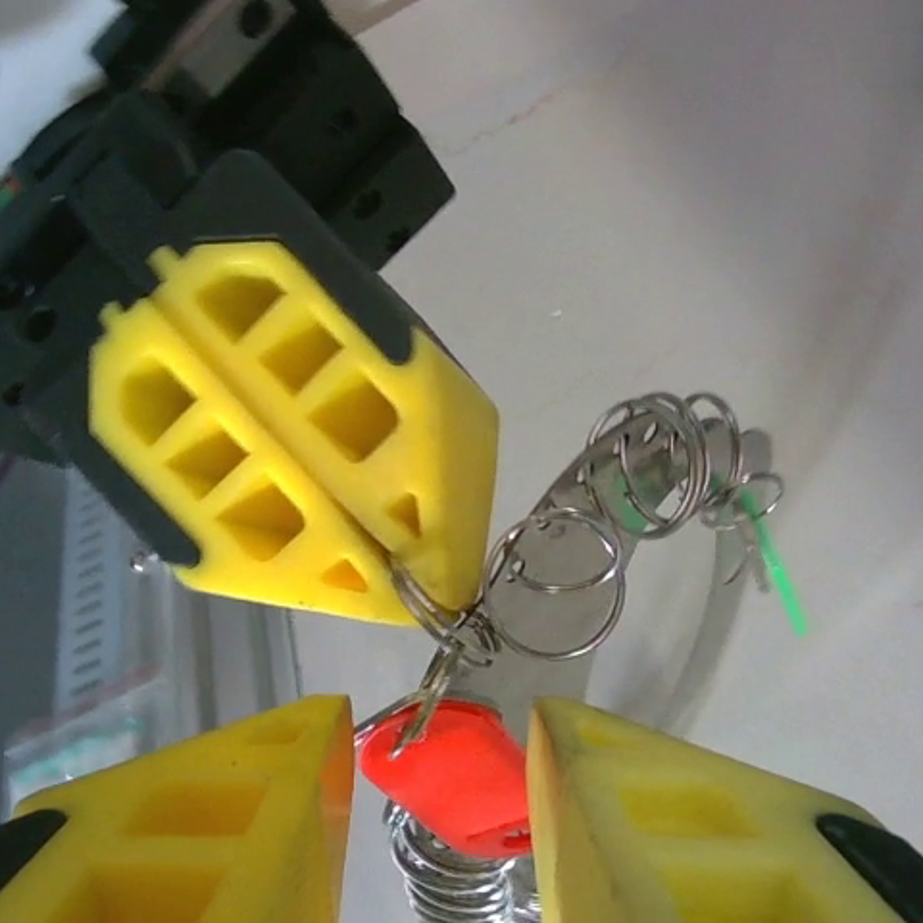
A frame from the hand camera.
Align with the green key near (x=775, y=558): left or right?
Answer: right
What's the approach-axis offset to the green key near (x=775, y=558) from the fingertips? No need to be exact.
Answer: 6 in
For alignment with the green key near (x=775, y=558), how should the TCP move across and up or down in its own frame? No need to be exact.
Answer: 5 in to the right; 3 in down
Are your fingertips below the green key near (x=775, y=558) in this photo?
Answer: yes
